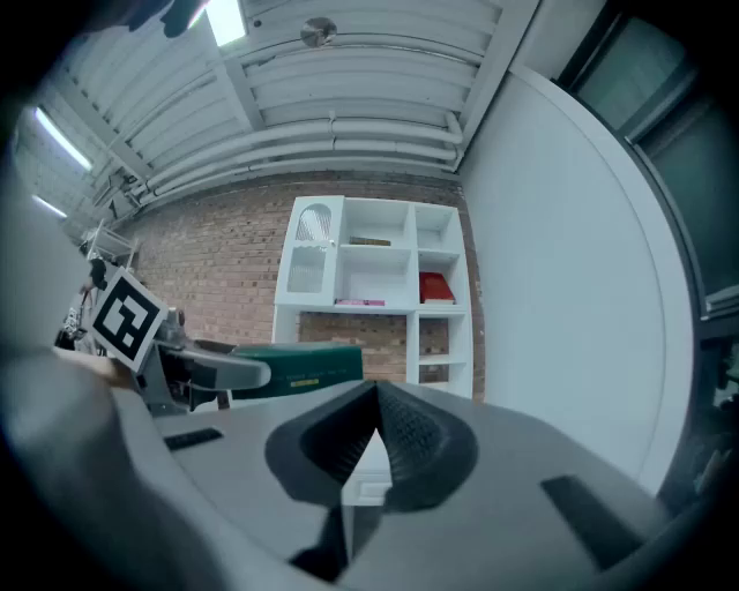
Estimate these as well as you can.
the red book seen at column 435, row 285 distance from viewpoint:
38.9 inches
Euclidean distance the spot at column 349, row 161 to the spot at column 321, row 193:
16.2 inches
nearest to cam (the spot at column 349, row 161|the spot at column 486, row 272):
the spot at column 486, row 272
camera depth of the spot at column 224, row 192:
51.5 inches
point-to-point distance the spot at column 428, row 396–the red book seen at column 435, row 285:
38.4 inches
